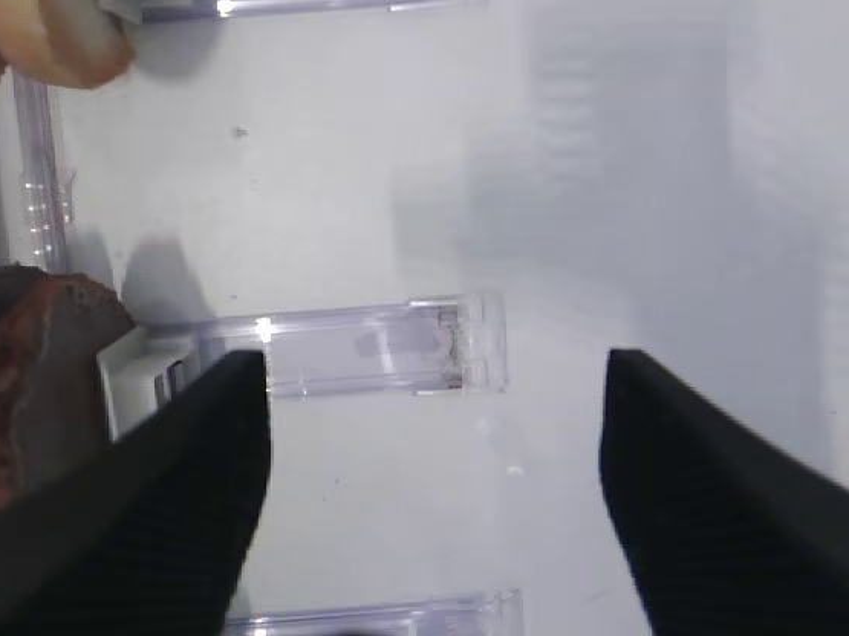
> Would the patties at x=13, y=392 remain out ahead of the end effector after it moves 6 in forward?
Nope.
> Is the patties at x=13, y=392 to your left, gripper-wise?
Yep.
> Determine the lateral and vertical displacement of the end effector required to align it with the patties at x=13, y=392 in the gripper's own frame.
Left by 4.6 in, down by 1.8 in.
